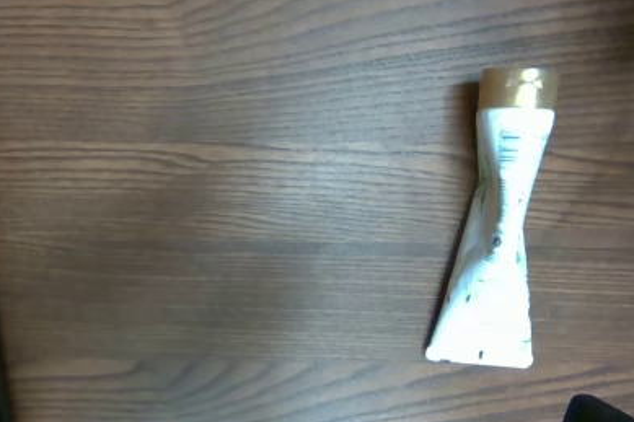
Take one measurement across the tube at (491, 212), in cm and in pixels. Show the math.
True size ≈ 20.5 cm
Opposite edges: (478, 364), (505, 69)
Size in pixels = √((505 - 478)² + (364 - 69)²) = 296 px
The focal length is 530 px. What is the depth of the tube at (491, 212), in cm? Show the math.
Depth = focal length × true size / size in pixels = 530 × 20.5 / 296 = 36.7 cm
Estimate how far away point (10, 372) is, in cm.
40.2
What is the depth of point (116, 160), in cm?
38.9
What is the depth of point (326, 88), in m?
0.385
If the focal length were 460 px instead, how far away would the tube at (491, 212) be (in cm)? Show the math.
Depth = focal length × true size / size in pixels = 460 × 20.5 / 296 = 31.9 cm
